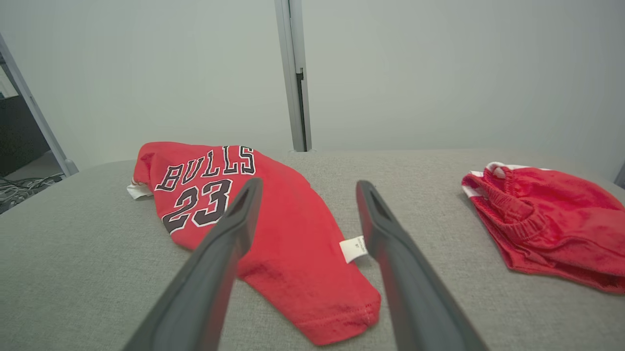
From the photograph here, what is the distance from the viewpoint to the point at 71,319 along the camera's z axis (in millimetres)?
212

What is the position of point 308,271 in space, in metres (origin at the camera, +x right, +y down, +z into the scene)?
(-0.002, 0.086, 0.209)

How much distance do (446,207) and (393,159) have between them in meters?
0.153

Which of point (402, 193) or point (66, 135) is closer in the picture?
point (402, 193)

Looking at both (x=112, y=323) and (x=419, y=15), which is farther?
(x=419, y=15)

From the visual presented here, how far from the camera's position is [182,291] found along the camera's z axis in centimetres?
5.9

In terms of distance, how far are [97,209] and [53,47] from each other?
80.2 cm

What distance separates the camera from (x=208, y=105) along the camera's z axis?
2.546ft

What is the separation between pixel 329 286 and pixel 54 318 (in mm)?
268

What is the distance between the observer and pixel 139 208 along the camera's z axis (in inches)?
13.78

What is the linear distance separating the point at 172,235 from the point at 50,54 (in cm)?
98.9

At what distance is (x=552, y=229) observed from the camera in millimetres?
215

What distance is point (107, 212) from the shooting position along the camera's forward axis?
35.2 centimetres

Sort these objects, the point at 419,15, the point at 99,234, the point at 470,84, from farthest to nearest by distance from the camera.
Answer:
the point at 470,84, the point at 419,15, the point at 99,234

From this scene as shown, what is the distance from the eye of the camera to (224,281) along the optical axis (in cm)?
6.8

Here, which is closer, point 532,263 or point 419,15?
point 532,263

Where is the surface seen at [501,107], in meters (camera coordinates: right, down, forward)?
(0.535, -0.186, 0.655)

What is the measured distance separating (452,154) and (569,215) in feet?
0.704

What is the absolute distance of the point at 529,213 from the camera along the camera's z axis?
0.718 ft

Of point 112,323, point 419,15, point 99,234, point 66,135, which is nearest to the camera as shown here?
point 112,323

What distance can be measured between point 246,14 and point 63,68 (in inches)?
27.05

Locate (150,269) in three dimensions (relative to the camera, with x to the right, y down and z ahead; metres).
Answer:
(-0.171, 0.103, 0.250)

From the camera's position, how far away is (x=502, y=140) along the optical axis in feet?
2.285
